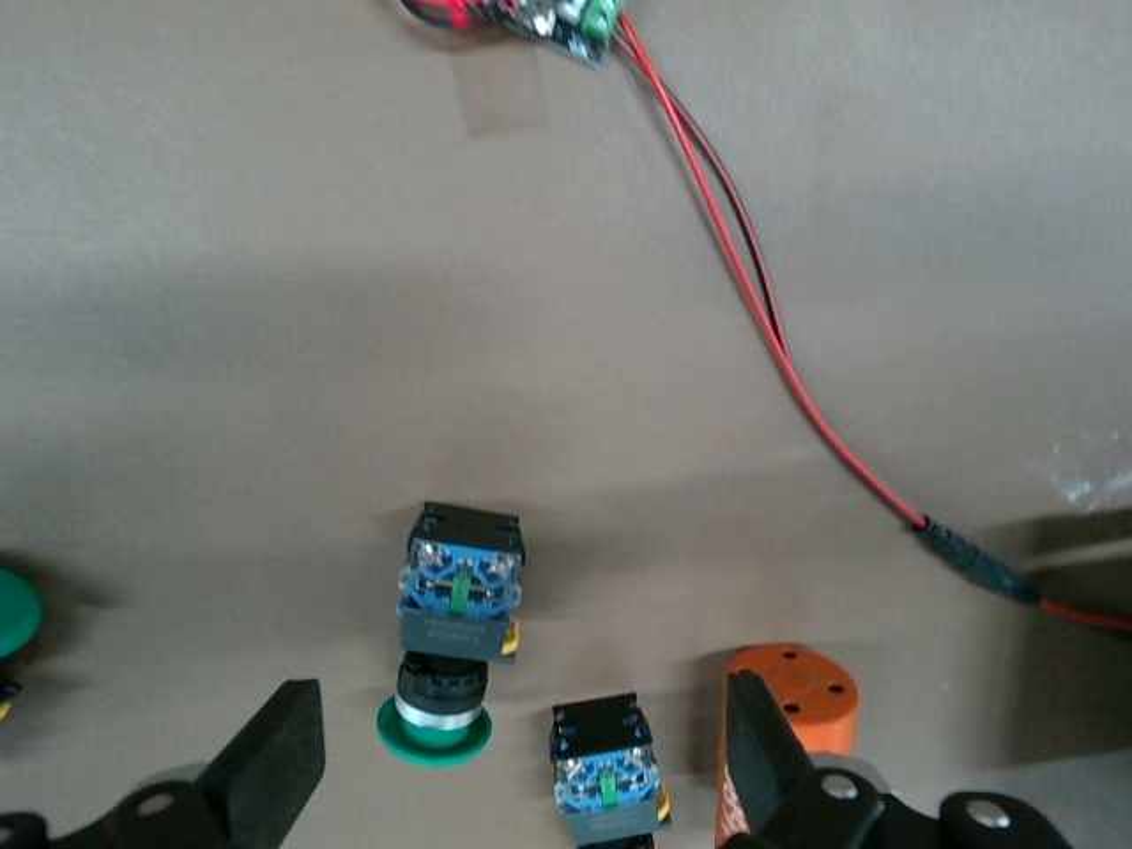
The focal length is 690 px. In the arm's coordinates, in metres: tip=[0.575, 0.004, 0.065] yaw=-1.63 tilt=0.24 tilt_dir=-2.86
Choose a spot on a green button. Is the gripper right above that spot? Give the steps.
Green button: at (22, 609)
Spot straight below the gripper: (524, 587)
Gap right in the image ≈ -0.154 m
Gap up in the image ≈ -0.003 m
Image right, in the arm's axes = (cos(yaw), sin(yaw)) = (cos(-1.63), sin(-1.63)) = (-0.059, -0.998)
Image up, in the arm's axes = (-sin(yaw), cos(yaw)) = (0.998, -0.059)
Move = gap right × image right + gap up × image up = -0.154 × (-0.059, -0.998) + (-0.003) × (0.998, -0.059) = (0.006, 0.154) m
New position = tip + move = (0.575, 0.004) + (0.006, 0.154) = (0.581, 0.158) m
Length of the move = √(0.006² + 0.154²) = 0.154 m
Lined up (within 0.02 m)? 0.154 ≥ 0.02, so no
